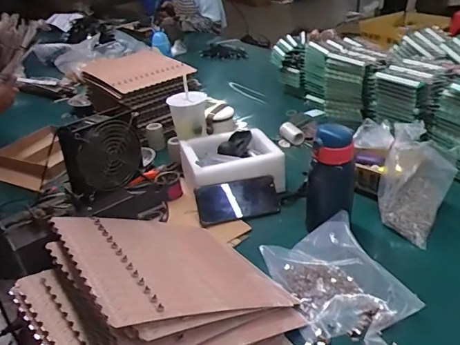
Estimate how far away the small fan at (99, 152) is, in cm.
64.7
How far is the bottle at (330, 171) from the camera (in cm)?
72.0
